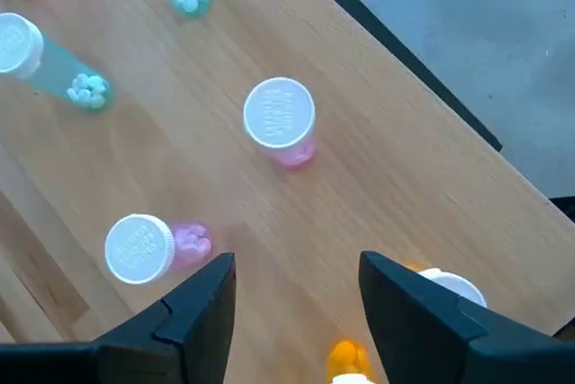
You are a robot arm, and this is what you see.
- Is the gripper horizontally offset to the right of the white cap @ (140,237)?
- yes
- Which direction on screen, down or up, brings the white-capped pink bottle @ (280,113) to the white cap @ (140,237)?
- down
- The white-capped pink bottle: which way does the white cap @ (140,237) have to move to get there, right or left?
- right
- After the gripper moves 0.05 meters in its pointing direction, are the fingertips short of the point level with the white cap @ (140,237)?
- no
